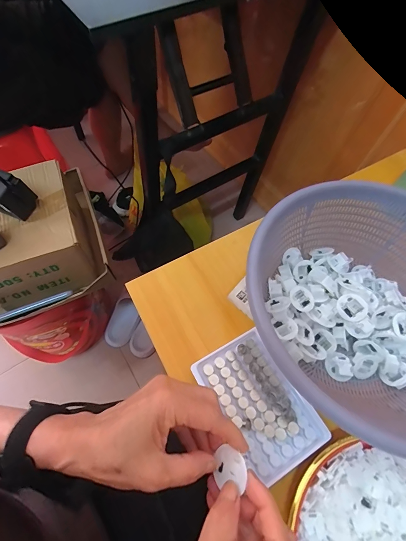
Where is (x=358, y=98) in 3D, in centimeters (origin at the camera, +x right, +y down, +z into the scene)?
(33.4, -37.5, 61.9)

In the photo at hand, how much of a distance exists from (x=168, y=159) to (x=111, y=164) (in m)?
0.602

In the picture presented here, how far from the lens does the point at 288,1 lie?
46.3 centimetres

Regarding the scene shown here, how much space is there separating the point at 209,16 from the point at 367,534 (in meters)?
1.250

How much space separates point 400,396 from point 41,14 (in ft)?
3.182

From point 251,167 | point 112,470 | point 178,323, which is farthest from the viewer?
point 251,167

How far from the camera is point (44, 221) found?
0.454 m

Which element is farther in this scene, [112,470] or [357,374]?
[357,374]

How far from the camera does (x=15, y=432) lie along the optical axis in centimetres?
24.5

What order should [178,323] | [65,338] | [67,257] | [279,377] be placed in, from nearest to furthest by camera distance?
[279,377] → [178,323] → [67,257] → [65,338]

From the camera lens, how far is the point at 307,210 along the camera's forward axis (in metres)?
0.398

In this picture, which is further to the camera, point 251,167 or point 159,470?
point 251,167

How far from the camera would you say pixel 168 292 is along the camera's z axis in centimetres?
41.3

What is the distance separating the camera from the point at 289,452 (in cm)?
33.5

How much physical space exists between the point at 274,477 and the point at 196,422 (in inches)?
5.60

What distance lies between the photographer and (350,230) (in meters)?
0.442

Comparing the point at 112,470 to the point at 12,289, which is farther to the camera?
the point at 12,289

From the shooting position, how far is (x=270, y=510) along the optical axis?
0.758 ft

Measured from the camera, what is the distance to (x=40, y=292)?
1.687 feet

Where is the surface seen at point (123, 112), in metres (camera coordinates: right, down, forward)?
(-0.257, -0.511, 0.861)

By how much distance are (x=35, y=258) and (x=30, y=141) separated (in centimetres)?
37.3

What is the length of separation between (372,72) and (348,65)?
0.188 feet

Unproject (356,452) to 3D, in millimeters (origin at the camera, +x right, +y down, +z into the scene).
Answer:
(160, 189, 354)
